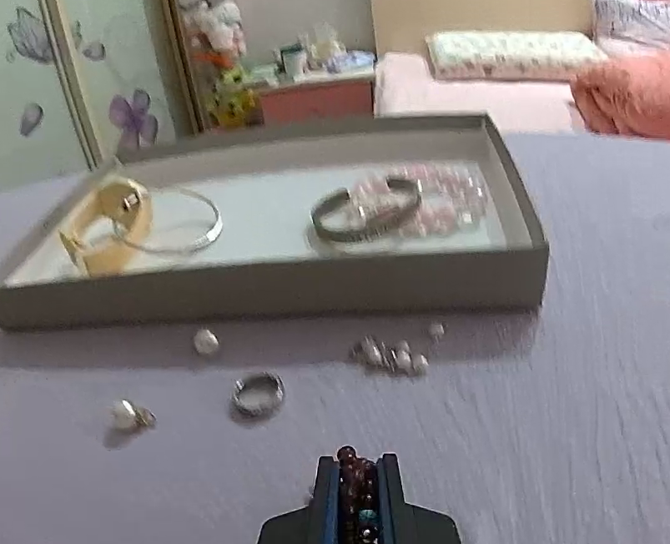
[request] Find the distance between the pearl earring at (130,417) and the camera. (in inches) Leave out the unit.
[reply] 8.2
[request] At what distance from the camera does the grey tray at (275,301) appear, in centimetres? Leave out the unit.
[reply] 25.0
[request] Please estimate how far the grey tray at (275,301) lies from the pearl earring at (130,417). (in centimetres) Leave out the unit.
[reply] 8.9
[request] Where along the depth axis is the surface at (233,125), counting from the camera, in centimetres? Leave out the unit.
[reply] 219.4
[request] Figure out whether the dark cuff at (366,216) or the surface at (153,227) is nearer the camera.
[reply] dark cuff at (366,216)
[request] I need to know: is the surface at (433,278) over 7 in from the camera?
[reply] yep
